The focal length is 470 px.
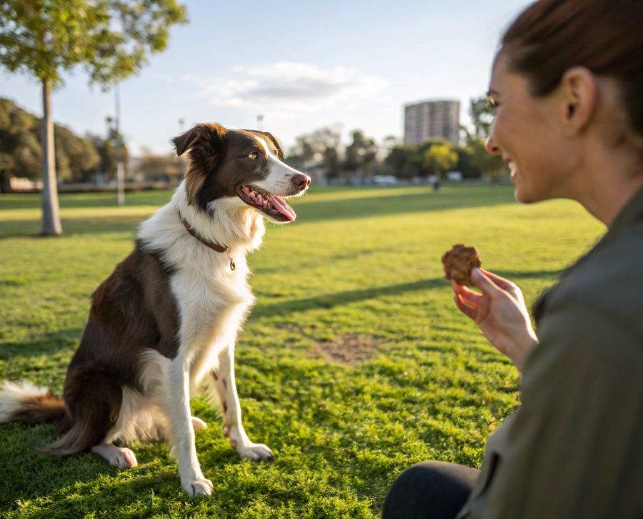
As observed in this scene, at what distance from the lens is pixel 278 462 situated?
3428 millimetres

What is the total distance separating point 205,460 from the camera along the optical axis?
352 centimetres

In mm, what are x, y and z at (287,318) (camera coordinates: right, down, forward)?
(-510, 886, 7043)

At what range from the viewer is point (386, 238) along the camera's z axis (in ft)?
53.5

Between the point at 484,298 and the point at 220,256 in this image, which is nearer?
the point at 484,298

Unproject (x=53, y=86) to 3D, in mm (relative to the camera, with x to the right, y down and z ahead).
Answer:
(-4807, -3113, 8422)

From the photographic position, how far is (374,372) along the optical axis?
5.02m

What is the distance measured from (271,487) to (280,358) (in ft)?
7.79

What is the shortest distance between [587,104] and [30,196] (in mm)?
59899

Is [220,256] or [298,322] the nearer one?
[220,256]

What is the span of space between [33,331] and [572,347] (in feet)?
23.4

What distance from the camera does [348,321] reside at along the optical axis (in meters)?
6.88

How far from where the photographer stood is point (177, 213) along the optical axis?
3588 mm

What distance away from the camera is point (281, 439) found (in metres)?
3.75

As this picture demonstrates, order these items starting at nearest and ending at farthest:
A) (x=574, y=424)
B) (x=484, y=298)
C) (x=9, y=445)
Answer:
1. (x=574, y=424)
2. (x=484, y=298)
3. (x=9, y=445)

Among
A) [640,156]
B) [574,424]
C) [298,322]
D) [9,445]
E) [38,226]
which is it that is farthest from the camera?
[38,226]

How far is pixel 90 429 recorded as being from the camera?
3338mm

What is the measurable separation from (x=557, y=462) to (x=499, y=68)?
898mm

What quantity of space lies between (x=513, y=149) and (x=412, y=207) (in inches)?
1248

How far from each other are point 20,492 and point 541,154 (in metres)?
3.62

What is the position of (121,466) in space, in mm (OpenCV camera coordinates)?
(-1425, 1471, 3334)

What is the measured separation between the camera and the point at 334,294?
844 cm
